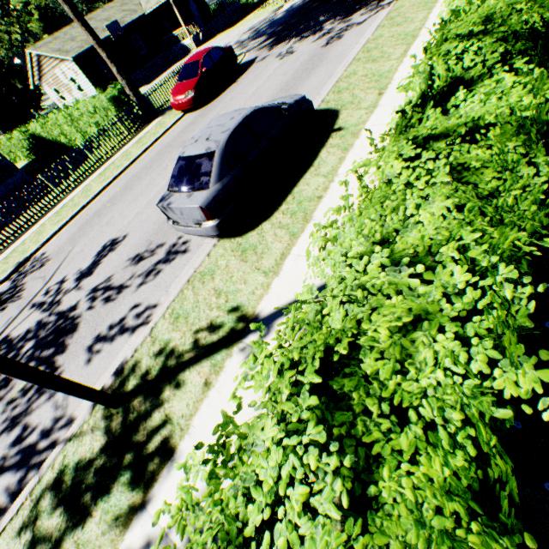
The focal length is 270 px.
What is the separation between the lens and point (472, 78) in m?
2.70

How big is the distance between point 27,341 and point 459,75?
986 centimetres

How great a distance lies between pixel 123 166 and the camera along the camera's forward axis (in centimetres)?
1266

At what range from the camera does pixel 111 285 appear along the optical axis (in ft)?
22.6

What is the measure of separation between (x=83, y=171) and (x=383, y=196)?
16.9 metres

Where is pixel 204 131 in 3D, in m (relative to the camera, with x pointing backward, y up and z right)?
(-6.08, 3.16, -1.55)

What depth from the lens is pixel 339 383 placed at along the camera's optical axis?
1.56 m

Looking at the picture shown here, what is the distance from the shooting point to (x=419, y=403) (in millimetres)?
1570

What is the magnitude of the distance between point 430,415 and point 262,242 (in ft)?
14.6

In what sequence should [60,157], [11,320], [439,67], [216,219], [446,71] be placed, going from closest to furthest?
1. [439,67]
2. [446,71]
3. [216,219]
4. [11,320]
5. [60,157]

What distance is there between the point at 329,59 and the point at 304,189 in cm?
829

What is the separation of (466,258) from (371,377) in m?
0.99

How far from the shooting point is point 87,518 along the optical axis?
3475 millimetres

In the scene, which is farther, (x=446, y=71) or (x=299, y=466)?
(x=446, y=71)

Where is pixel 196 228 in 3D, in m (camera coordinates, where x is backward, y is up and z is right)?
(-5.71, 0.95, -1.63)

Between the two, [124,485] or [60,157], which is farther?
[60,157]

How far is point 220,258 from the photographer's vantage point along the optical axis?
564cm

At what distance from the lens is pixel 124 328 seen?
568 cm

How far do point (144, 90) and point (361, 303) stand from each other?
33.4 metres

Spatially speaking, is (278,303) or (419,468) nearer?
(419,468)

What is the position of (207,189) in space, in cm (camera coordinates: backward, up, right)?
(-532, 165, -131)

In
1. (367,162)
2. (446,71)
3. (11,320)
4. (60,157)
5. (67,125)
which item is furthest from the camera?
(60,157)

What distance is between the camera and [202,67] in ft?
44.9
